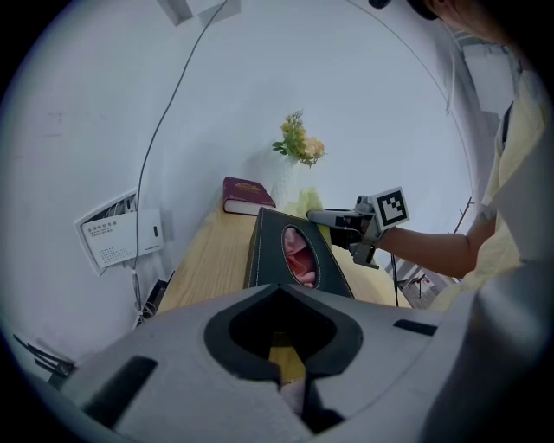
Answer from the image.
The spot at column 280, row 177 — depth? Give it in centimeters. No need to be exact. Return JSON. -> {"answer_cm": 43}
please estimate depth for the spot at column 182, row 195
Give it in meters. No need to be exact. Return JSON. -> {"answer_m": 0.55}
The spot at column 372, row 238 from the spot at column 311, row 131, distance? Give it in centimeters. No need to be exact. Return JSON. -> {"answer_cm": 52}
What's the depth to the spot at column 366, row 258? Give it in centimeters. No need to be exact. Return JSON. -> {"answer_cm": 23}
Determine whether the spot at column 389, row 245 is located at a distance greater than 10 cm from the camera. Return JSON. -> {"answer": true}
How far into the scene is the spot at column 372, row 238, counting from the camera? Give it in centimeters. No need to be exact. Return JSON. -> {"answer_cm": 20}
